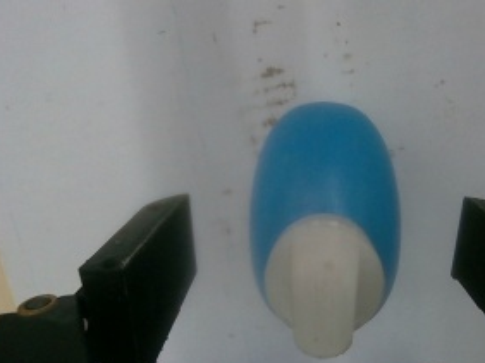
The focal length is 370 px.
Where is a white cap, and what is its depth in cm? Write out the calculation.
Location: (319, 298)
Endpoints: (287, 227), (357, 327)
Size in pixels = sqrt((357 - 287)^2 + (327 - 227)^2) = 122 px
Actual size: about 3.3 cm
Depth = focal length * actual size / size in pixels = 370 * 3.3 / 122 = 10.0 cm
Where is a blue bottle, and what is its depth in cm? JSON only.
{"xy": [327, 188], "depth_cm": 11.4}
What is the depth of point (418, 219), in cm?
28.4
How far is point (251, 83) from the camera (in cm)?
27.2
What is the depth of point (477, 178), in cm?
27.3
